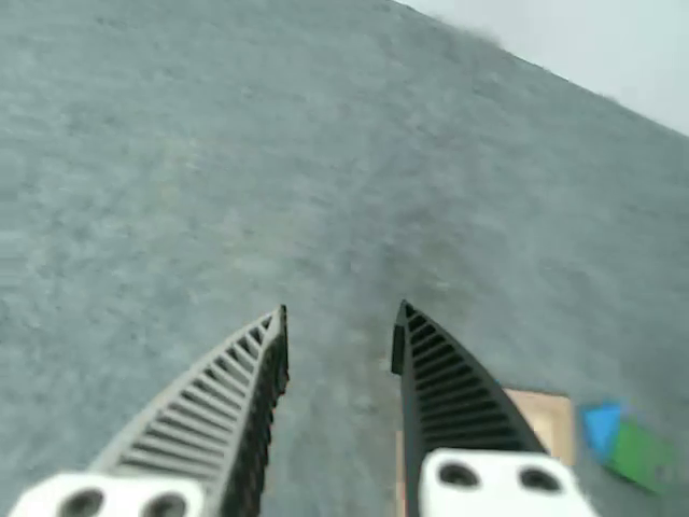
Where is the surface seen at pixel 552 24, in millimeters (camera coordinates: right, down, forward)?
(158, -178, 367)

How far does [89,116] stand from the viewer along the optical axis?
30.5 centimetres

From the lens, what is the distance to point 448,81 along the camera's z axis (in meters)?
0.379

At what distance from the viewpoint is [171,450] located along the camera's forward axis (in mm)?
83

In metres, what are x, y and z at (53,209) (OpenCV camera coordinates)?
(-0.170, -0.031, 0.287)

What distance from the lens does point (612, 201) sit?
0.379 metres

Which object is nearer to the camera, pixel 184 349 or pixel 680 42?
pixel 184 349

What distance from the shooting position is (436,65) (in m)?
0.381

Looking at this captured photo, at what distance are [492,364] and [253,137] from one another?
0.718ft

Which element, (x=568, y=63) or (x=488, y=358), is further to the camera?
(x=568, y=63)

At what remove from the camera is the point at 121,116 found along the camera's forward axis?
310 mm

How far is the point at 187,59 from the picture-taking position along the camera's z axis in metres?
0.330

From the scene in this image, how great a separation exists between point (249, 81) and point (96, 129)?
0.340 feet

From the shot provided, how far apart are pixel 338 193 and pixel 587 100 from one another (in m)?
0.234

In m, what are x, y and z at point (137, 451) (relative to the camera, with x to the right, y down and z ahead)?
(-0.034, 0.032, 0.081)

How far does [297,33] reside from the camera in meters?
0.355

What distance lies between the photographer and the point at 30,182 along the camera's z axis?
0.944 ft

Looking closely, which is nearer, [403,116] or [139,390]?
[139,390]

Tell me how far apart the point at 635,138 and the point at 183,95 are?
356mm

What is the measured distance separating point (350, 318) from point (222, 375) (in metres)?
0.211
